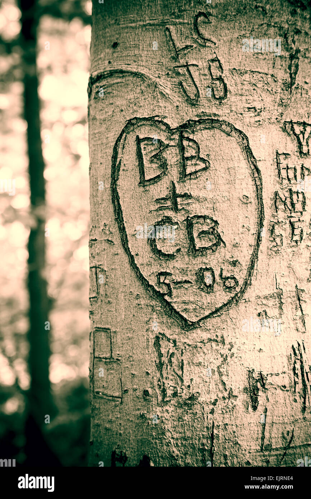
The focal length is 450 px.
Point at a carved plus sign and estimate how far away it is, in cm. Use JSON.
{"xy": [172, 198], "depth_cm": 61.6}
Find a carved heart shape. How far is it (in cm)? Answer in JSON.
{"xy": [189, 211], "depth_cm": 61.2}
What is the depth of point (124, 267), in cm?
62.9
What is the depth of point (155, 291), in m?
0.615
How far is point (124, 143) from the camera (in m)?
0.640
